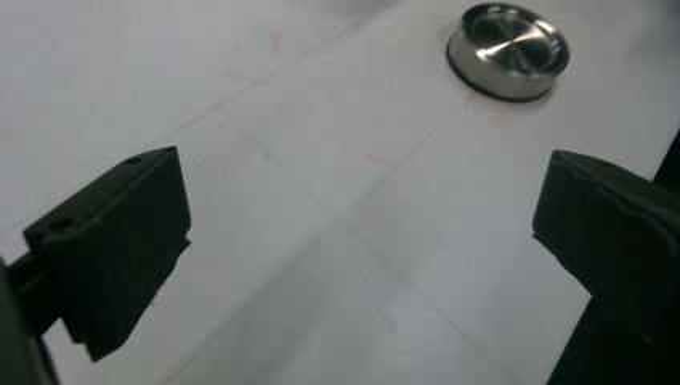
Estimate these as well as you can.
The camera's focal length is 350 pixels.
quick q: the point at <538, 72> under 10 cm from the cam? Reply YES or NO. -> NO
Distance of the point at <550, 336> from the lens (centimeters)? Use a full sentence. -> Judging by eye, the point at <550, 336> is 14.9 cm from the camera.
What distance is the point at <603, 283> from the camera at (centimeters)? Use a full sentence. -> From the lens, the point at <603, 283> is about 6.8 cm away.
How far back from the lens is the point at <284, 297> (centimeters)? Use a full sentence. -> Seen from the camera, the point at <284, 297> lies at a depth of 14.4 cm.
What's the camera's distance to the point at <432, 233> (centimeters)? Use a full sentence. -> Relative to the camera, the point at <432, 233> sits at a depth of 16.6 cm.
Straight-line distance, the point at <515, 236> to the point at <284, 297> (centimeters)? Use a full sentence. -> The point at <515, 236> and the point at <284, 297> are 11.5 cm apart.
